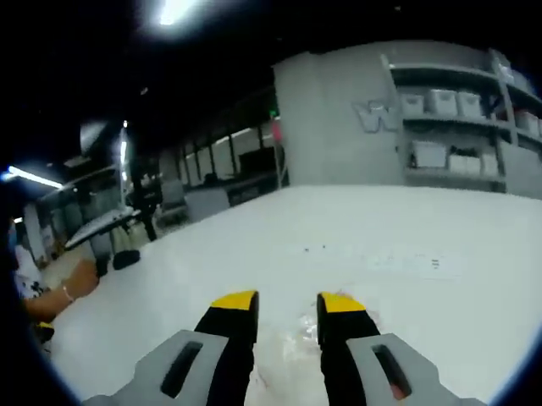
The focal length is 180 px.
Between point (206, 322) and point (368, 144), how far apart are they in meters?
2.714

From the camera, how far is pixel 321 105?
229.4 cm

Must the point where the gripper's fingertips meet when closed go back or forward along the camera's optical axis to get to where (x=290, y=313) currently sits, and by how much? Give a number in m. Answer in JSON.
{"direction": "forward", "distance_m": 0.061}

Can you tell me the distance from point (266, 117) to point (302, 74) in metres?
1.127

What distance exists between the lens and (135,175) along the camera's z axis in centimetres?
49.7

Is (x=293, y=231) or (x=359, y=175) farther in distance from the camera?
(x=359, y=175)

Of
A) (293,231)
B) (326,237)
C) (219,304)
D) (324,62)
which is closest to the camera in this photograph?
(219,304)

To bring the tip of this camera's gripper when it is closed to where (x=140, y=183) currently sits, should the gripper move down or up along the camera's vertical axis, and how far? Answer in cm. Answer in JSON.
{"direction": "up", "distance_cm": 15.5}

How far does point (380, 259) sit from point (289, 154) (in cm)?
271.2

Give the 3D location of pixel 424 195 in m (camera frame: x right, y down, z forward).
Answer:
(0.510, -0.050, 0.494)

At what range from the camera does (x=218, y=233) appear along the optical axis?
0.491 m

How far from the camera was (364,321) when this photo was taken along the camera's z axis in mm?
67

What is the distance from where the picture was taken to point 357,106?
7.089 ft

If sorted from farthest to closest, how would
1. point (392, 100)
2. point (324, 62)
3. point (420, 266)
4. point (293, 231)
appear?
point (324, 62), point (392, 100), point (293, 231), point (420, 266)

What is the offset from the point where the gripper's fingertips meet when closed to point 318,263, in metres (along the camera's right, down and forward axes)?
(0.047, 0.033, 0.155)

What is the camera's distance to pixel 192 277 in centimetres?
28.8

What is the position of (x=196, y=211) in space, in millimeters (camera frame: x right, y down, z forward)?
(-1299, 20, 2472)

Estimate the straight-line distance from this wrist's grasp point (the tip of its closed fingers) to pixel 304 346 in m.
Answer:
0.083

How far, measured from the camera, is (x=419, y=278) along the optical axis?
18.1cm

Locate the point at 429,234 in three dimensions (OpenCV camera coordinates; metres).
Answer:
(0.298, 0.051, 0.270)

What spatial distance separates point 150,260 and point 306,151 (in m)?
2.596

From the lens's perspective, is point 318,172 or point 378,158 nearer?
point 378,158

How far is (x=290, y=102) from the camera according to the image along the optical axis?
2.502 m

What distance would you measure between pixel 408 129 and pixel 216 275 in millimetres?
2719

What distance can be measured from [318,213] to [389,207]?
0.714ft

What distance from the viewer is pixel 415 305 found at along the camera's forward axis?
5.64 inches

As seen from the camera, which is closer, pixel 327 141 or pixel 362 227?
pixel 362 227
